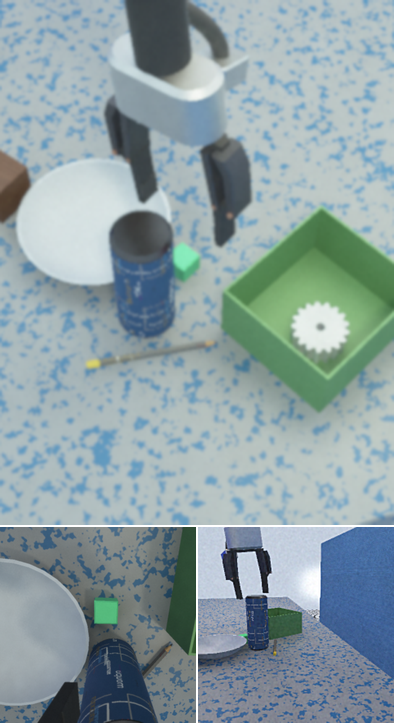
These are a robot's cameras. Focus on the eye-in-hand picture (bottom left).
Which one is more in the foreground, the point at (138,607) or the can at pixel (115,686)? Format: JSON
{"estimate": "can at pixel (115,686)"}
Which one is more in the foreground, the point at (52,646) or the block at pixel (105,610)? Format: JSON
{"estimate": "block at pixel (105,610)"}
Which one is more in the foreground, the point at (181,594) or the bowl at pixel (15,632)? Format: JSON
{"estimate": "point at (181,594)"}
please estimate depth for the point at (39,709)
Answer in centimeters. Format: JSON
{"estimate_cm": 26.0}
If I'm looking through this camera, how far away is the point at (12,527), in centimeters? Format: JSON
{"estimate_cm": 20.4}
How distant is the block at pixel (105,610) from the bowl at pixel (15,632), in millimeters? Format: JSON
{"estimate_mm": 100}
